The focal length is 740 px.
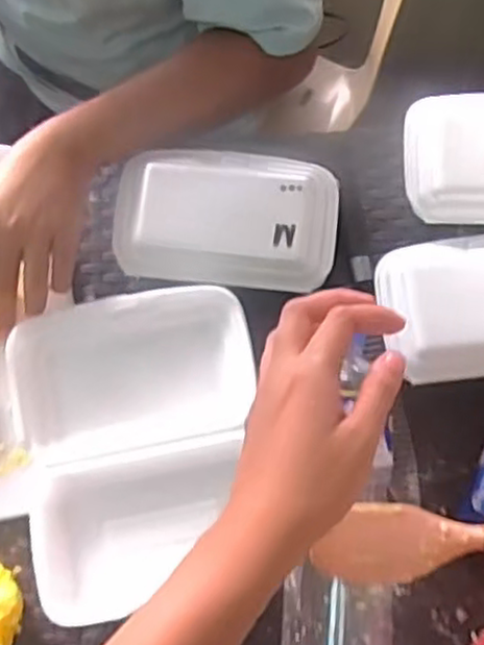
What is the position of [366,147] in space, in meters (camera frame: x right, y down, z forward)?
(0.109, -0.153, 0.643)

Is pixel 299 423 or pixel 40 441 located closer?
pixel 299 423

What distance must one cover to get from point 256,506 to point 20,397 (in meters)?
0.28

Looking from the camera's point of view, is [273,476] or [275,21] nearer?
[273,476]

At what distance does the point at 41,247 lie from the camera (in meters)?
0.57

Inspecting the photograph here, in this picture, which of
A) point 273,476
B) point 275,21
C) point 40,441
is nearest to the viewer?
point 273,476

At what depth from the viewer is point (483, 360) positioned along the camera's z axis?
561mm

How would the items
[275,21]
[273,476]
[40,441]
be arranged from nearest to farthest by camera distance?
1. [273,476]
2. [40,441]
3. [275,21]

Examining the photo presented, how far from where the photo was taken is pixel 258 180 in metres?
0.59

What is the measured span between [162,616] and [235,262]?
311 mm

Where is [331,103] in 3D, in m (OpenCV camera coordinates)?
(0.118, -0.289, 0.975)

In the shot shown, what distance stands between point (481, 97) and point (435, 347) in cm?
21.6

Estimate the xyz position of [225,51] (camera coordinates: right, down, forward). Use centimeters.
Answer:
(-1.4, -23.3, 63.9)

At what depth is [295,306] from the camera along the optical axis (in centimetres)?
40.5

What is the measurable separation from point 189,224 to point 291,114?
0.45m

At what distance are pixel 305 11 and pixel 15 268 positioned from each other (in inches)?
12.87

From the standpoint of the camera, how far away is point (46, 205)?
56.9 centimetres

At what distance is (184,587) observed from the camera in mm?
344

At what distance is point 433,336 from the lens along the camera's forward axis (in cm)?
55.9

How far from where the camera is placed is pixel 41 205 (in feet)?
1.86

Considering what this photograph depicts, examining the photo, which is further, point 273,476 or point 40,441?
point 40,441

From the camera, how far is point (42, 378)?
570 mm

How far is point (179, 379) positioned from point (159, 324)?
0.154ft
